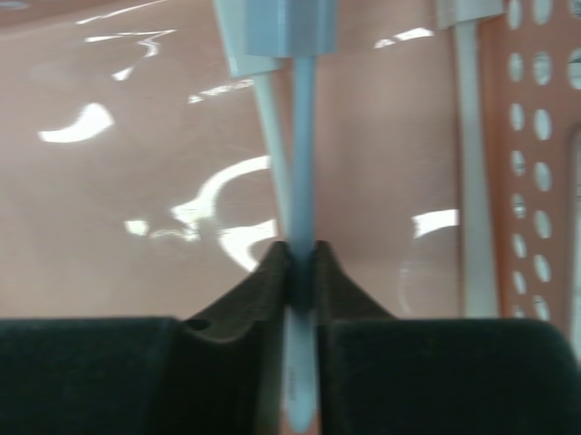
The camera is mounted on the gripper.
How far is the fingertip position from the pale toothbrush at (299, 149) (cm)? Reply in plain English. Measured from the fingertips, the pale toothbrush at (299, 149) is 4.7 centimeters away.
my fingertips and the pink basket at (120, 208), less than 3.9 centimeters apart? no
